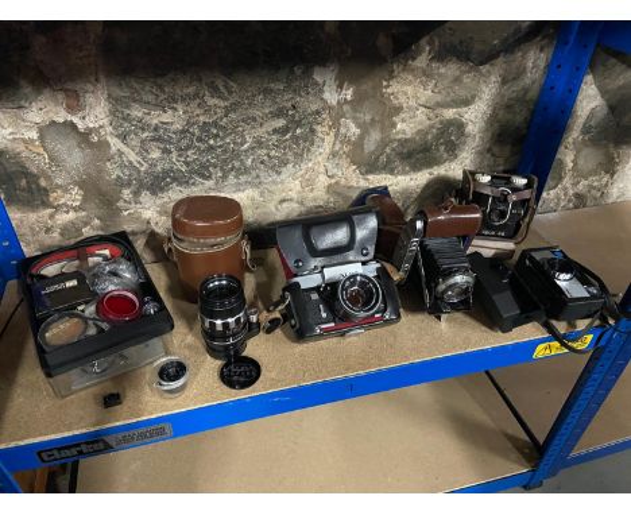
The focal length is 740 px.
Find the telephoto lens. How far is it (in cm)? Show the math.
Position in the image: (225, 317)
Edges: (219, 274), (232, 356)
Span in the image = sqrt((232 - 219)**2 + (356 - 274)**2) = 83 px
Physical span ~ 10.2 cm
Depth = focal length * physical span / span in the image = 740 * 10.2 / 83 = 90.9 cm
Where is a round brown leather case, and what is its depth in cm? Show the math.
Position in the image: (206, 240)
Edges: (196, 301), (211, 196)
Span in the image = sqrt((211 - 196)**2 + (301 - 196)**2) = 106 px
Physical span ~ 13.9 cm
Depth = focal length * physical span / span in the image = 740 * 13.9 / 106 = 97.0 cm
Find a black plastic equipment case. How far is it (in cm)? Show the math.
Position in the image: (105, 339)
Edges: (35, 344), (162, 299)
Span in the image = sqrt((162 - 35)**2 + (344 - 299)**2) = 135 px
Physical span ~ 15.6 cm
Depth = focal length * physical span / span in the image = 740 * 15.6 / 135 = 85.5 cm
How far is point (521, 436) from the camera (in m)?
1.235
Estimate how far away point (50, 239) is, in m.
1.084
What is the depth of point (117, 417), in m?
0.856
